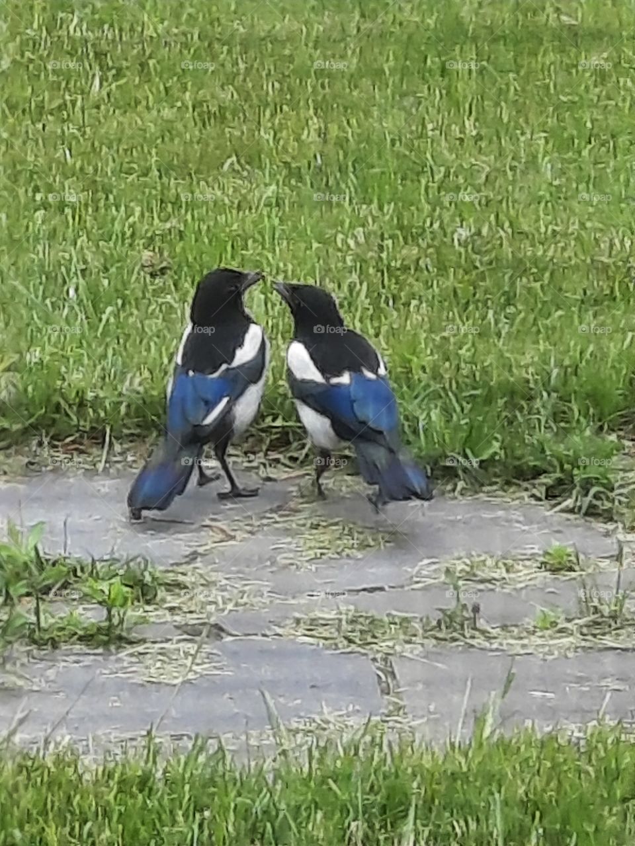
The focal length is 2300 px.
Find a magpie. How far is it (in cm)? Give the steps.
Location: (208, 391)
Opposite edges: (163, 509), (247, 272)
Size in pixels = sqrt((247 - 163)^2 + (509 - 272)^2) = 251 px
Physical size: about 27.0 cm
Depth = focal length * physical size / size in pixels = 2300 * 27.0 / 251 = 247.4 cm
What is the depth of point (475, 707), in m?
2.382
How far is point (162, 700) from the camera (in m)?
2.365
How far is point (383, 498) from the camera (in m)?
2.464
